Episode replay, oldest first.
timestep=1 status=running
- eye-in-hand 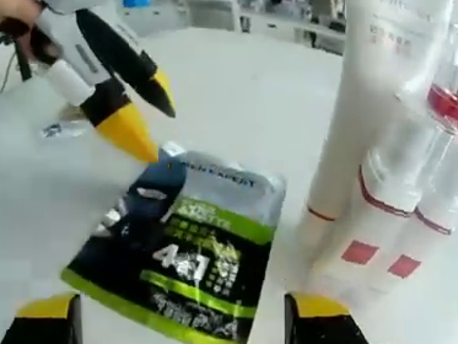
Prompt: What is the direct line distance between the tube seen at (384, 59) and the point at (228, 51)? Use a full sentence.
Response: The tube seen at (384, 59) and the point at (228, 51) are 598 millimeters apart.

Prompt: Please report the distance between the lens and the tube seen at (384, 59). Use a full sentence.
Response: The distance between the lens and the tube seen at (384, 59) is 96 millimeters.

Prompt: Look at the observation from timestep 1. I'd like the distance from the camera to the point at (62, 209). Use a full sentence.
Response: The distance from the camera to the point at (62, 209) is 170 millimeters.

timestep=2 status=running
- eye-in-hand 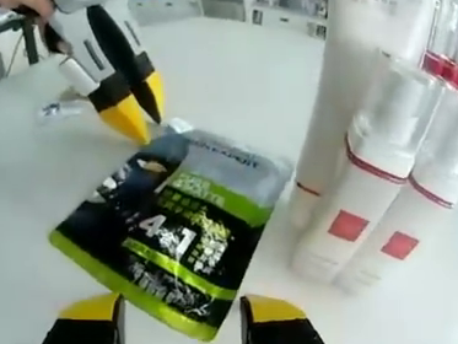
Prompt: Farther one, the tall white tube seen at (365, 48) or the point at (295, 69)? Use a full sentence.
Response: Seen from the camera, of the tall white tube seen at (365, 48) and the point at (295, 69) the further one is the point at (295, 69).

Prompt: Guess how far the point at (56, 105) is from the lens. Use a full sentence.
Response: The depth of the point at (56, 105) is 265 millimeters.

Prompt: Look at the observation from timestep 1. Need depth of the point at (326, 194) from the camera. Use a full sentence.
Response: Seen from the camera, the point at (326, 194) lies at a depth of 145 millimeters.

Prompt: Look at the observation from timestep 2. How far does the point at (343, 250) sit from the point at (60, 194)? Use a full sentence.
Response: The distance separating the point at (60, 194) and the point at (343, 250) is roughly 185 millimeters.

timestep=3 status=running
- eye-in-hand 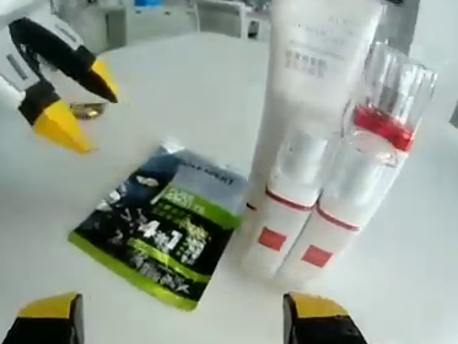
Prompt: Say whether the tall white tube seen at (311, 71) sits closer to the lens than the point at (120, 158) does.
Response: yes

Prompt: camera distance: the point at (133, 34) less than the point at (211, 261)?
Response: no

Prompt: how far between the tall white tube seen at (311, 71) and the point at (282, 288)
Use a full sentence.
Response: The actual distance between the tall white tube seen at (311, 71) and the point at (282, 288) is close to 145 millimeters.

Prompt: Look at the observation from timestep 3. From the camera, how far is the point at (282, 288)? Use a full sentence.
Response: The point at (282, 288) sits 176 millimeters from the camera.

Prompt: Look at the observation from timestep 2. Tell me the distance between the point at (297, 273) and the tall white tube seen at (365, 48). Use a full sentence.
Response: As the crow flies, the point at (297, 273) to the tall white tube seen at (365, 48) is 122 millimeters.

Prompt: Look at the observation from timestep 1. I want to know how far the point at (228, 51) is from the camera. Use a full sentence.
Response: The distance from the camera to the point at (228, 51) is 629 millimeters.

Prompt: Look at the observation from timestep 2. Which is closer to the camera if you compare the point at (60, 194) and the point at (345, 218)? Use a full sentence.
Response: Of the point at (60, 194) and the point at (345, 218), the shallower in depth is the point at (345, 218).

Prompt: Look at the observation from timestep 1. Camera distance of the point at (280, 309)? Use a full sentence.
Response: Seen from the camera, the point at (280, 309) lies at a depth of 137 millimeters.

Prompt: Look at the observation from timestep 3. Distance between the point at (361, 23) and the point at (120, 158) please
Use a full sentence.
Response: From the point at (361, 23) to the point at (120, 158) it is 254 millimeters.

